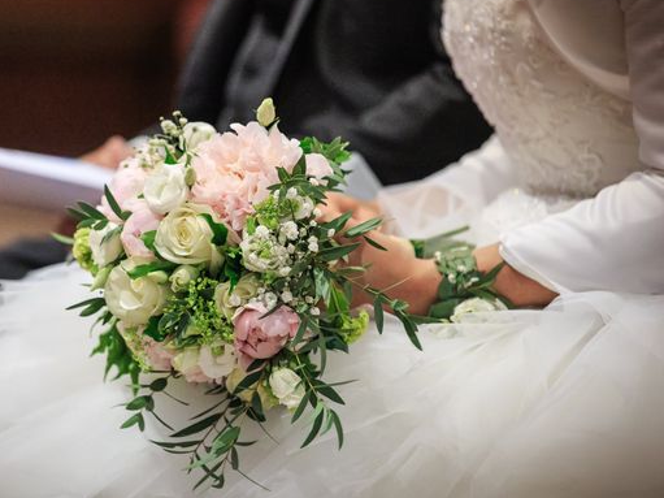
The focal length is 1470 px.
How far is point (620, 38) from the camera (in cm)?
143.9
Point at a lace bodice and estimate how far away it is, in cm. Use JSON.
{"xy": [532, 87], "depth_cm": 154.5}
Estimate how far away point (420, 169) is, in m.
2.094
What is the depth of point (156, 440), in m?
1.414
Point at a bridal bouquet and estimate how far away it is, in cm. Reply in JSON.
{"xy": [226, 281], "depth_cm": 135.2}
